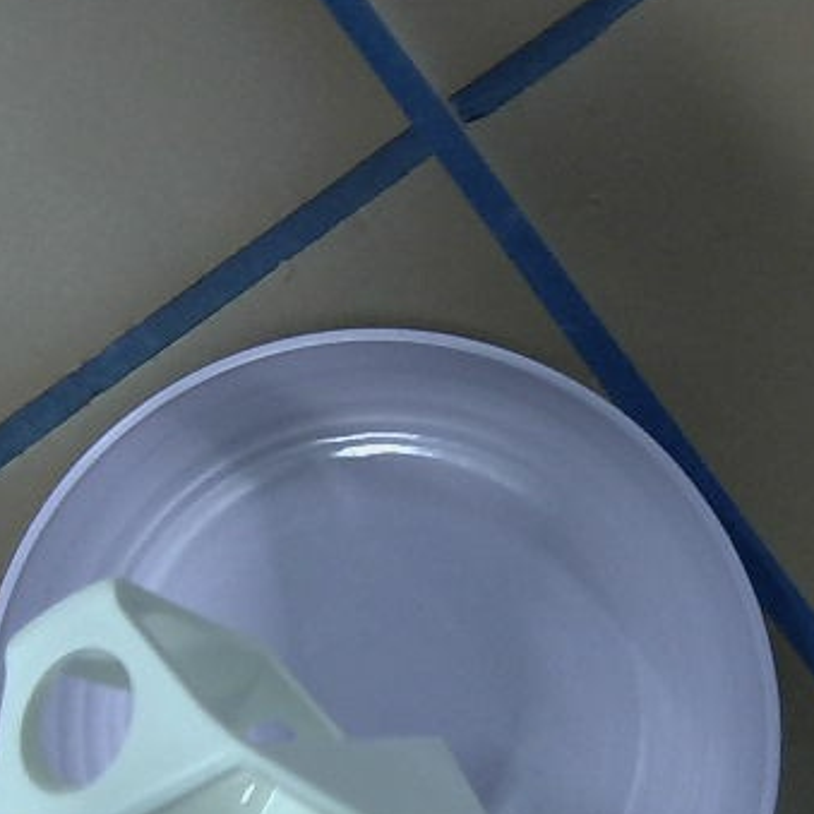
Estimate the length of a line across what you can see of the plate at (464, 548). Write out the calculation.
Physical size ~ 19.2 cm
Opposite edges: (49, 500), (776, 755)
Apparent size = sqrt((776 - 49)**2 + (755 - 500)**2) = 770 px
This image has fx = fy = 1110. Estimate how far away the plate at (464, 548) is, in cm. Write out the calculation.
Distance = focal length * physical size / apparent size = 1110 * 19.2 / 770 = 27.7 cm
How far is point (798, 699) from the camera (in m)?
0.296
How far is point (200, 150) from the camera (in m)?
0.302
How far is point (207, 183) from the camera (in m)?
0.301
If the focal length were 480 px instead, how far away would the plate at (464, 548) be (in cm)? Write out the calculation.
Distance = focal length * physical size / apparent size = 480 * 19.2 / 770 = 12.0 cm
